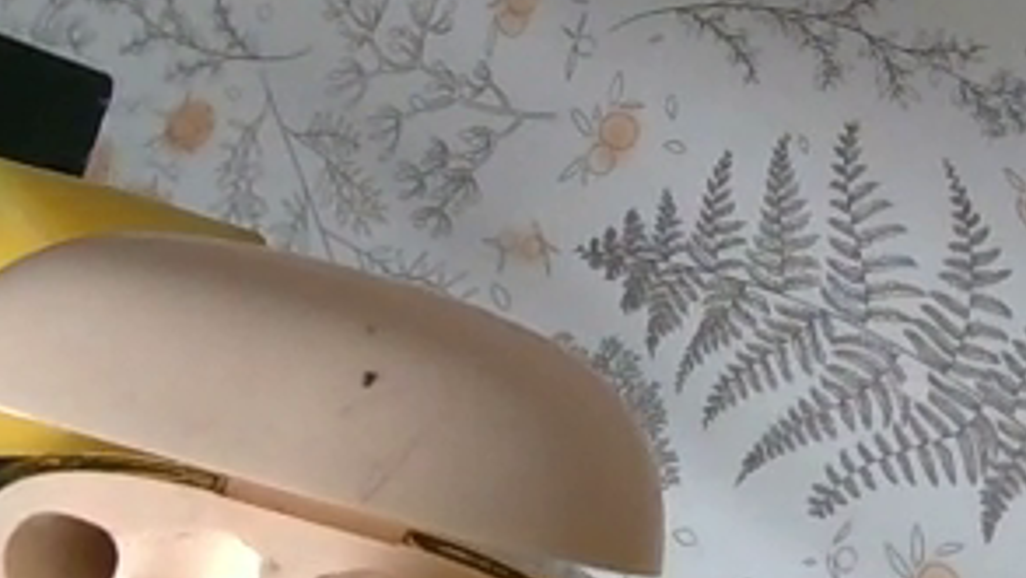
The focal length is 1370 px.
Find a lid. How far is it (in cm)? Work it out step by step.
Pixel: (337, 387)
Edge pixels: (279, 490), (346, 273)
Size in pixels = sqrt((346 - 279)^2 + (490 - 273)^2) = 227 px
Actual size: about 1.5 cm
Depth = focal length * actual size / size in pixels = 1370 * 1.5 / 227 = 9.1 cm
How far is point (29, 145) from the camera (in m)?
0.173
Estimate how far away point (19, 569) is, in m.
0.101
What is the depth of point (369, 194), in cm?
44.1
